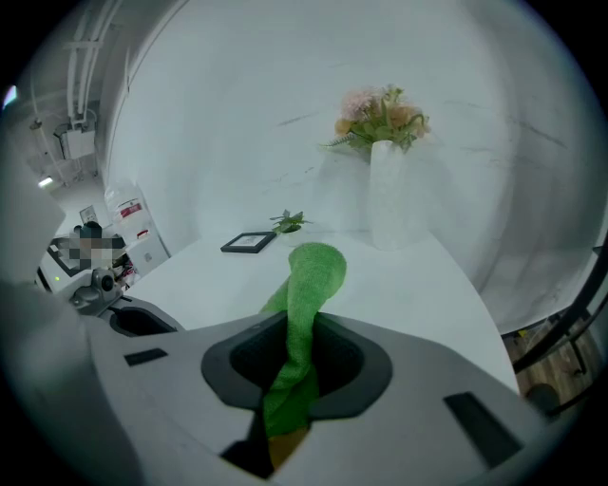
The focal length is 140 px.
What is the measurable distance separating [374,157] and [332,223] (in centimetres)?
21.1

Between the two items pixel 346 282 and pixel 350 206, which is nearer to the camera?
pixel 346 282

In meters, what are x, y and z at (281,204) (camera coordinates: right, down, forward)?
(-0.065, -0.110, 0.415)

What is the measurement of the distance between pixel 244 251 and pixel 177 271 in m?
0.26

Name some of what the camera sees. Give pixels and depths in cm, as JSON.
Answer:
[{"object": "cloth", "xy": [309, 284], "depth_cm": 9.9}]

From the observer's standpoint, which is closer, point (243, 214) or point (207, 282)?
point (207, 282)

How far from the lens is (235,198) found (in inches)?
18.25

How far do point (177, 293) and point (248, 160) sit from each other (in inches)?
16.35

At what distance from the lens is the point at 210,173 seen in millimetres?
448

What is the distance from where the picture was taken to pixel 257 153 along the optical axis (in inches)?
14.31

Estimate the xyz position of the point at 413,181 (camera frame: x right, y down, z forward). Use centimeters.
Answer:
(25.9, -14.1, 27.4)

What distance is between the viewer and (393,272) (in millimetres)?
220

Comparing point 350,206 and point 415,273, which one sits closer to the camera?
point 415,273

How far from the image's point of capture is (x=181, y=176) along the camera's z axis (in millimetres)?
507

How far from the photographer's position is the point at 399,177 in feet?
0.63

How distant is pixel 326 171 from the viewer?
333mm

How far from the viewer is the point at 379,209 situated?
9.73 inches

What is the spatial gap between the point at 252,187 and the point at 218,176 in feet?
0.52
